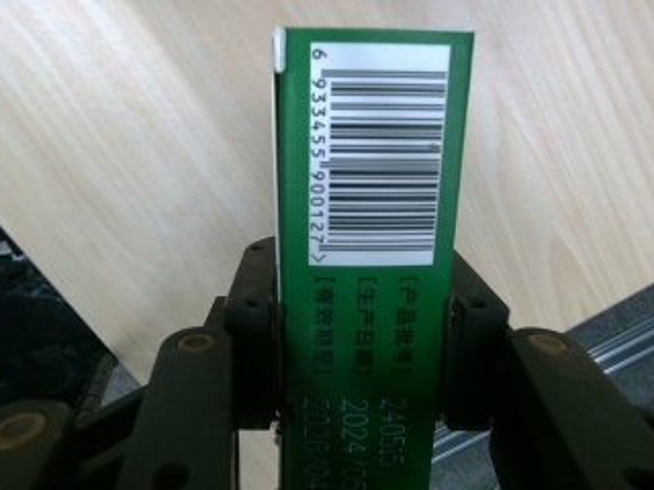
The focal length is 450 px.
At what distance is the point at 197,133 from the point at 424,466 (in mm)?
191

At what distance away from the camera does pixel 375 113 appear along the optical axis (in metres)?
0.07

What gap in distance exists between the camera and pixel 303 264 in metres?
0.07

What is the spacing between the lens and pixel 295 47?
6.4 cm

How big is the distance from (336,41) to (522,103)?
7.90 inches

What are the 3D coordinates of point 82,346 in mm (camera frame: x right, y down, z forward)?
(-209, 86, 369)

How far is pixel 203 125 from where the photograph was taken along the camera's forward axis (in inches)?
8.82

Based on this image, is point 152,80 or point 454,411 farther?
point 152,80

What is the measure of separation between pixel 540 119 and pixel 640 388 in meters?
1.13

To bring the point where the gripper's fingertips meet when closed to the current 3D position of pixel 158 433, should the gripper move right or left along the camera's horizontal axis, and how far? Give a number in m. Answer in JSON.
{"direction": "left", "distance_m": 0.024}

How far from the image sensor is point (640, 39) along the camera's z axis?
0.748ft

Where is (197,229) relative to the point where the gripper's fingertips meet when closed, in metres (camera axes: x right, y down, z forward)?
(-0.075, -0.015, 0.127)

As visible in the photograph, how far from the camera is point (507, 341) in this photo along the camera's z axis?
7.7cm

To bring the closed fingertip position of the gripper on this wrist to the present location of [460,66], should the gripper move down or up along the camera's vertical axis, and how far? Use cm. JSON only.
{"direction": "up", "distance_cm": 3.3}

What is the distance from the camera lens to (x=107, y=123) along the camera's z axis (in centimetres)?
22.0

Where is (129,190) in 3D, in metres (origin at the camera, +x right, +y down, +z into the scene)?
(-0.105, -0.029, 0.230)

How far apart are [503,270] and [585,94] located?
0.10m

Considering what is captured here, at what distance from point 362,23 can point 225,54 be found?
68 millimetres

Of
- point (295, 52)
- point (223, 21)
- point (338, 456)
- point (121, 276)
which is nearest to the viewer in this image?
point (295, 52)

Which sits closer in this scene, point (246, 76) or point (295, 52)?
point (295, 52)

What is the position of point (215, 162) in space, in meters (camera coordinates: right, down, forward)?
(-0.058, -0.043, 0.230)

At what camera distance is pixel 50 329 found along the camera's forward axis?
0.34m

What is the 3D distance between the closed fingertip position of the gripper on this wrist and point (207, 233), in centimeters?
14.6

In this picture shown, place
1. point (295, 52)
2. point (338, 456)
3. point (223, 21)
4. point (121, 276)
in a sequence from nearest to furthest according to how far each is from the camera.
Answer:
1. point (295, 52)
2. point (338, 456)
3. point (223, 21)
4. point (121, 276)

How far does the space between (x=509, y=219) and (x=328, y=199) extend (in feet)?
0.68

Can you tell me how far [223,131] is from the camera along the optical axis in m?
0.23

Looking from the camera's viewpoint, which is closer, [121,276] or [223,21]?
[223,21]
